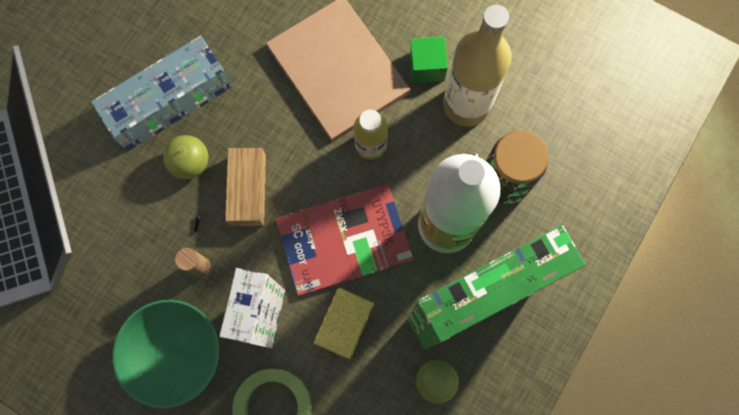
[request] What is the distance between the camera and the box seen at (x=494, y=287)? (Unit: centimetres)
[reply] The box seen at (x=494, y=287) sits about 83.2 cm away.
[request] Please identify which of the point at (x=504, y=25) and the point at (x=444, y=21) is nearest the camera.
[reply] Closer: the point at (x=504, y=25)
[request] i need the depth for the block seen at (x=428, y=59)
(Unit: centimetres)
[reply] I'd estimate 115.1 cm.
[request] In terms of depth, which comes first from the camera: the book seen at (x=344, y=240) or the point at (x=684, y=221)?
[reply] The book seen at (x=344, y=240) is in front.
